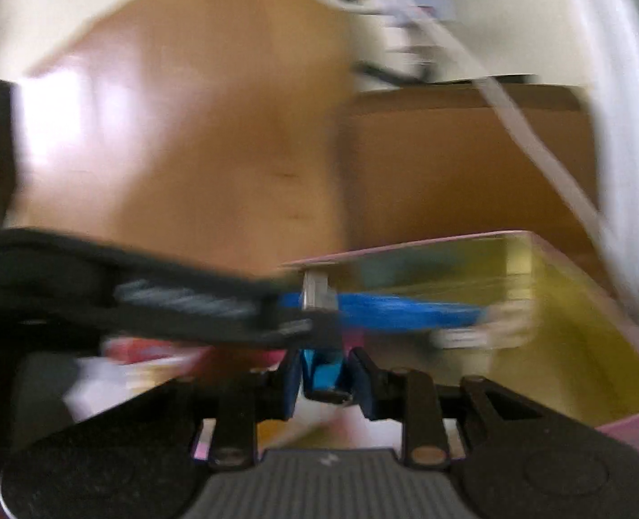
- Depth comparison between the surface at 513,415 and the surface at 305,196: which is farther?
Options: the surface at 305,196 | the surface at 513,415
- the surface at 305,196
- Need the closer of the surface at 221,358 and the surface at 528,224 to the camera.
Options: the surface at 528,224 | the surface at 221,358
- the surface at 221,358
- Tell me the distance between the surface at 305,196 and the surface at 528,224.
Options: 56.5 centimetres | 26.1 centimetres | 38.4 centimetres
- 26.1 centimetres
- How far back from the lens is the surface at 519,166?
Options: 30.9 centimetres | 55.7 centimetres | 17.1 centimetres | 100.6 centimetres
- 30.9 centimetres
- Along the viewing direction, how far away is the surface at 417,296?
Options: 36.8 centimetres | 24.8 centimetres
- 36.8 centimetres
